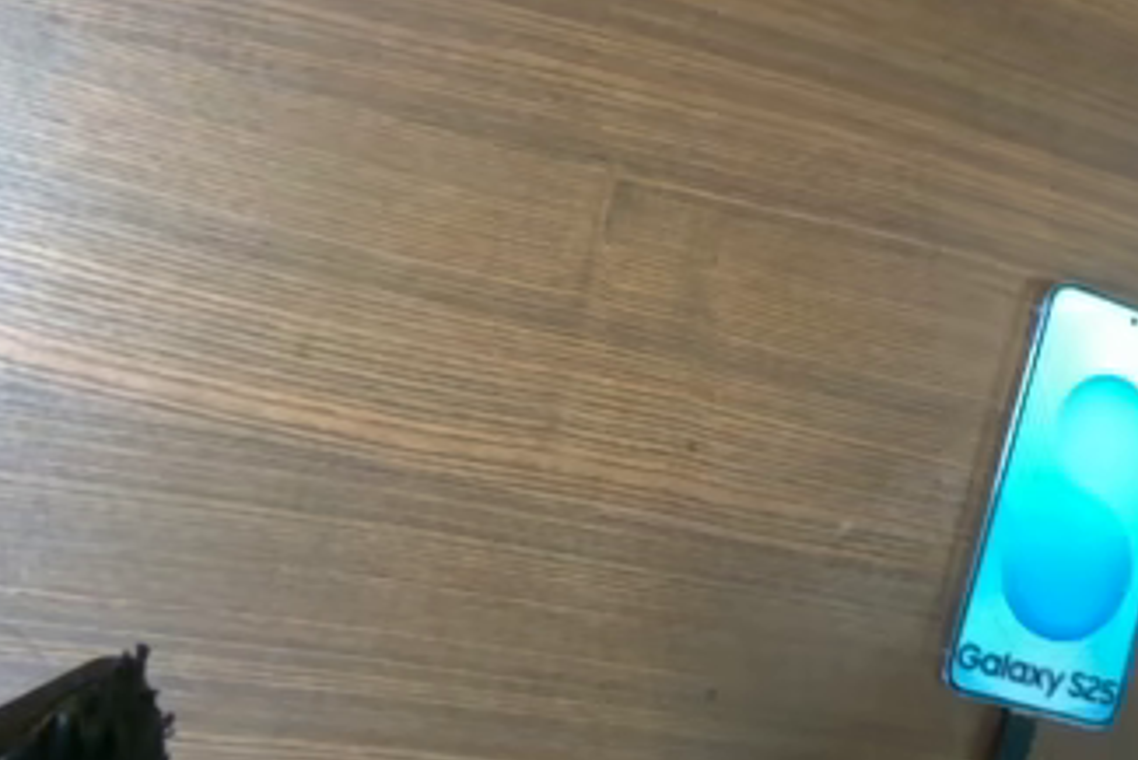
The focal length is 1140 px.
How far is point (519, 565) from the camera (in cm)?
35.1
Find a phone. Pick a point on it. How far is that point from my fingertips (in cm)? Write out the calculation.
Where the fingertips would meet: pixel (705, 731), depth ≈ 9.5 cm
Phone: pixel (1083, 495), depth ≈ 39.7 cm
Ahead = object depth − fingertip depth = 39.7 − 9.5 = 30.2 cm
Right of the fingertips ≈ 12.9 cm
Down from the fingertips ≈ 2.4 cm
Distance = √(ahead² + right² + down²) = √(30.2² + 12.9² + 2.4²) = 32.9 cm
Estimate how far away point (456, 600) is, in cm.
34.5
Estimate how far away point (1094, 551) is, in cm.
39.7
